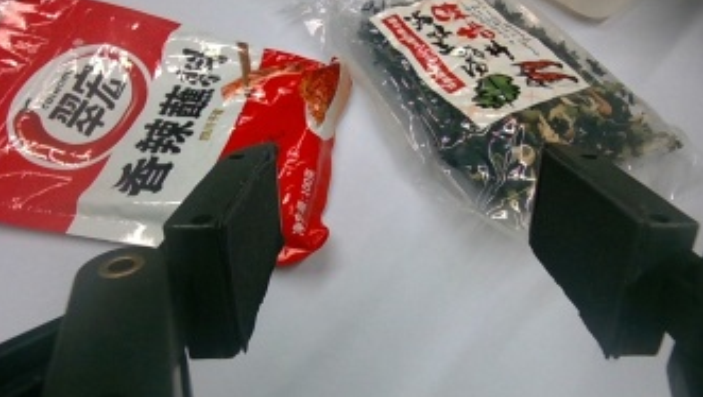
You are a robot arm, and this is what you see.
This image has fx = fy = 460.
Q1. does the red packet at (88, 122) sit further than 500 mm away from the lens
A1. no

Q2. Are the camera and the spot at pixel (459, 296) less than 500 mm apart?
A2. yes

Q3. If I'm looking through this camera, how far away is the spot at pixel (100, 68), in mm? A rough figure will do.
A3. 276

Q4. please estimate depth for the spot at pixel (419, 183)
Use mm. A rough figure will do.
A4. 262

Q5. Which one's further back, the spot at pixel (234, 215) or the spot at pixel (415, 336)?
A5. spot at pixel (415, 336)

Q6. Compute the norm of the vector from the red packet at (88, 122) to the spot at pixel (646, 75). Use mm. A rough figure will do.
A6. 384

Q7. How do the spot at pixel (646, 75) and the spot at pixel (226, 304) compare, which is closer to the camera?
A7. spot at pixel (226, 304)

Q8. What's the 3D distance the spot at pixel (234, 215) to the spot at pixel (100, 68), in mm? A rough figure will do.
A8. 245

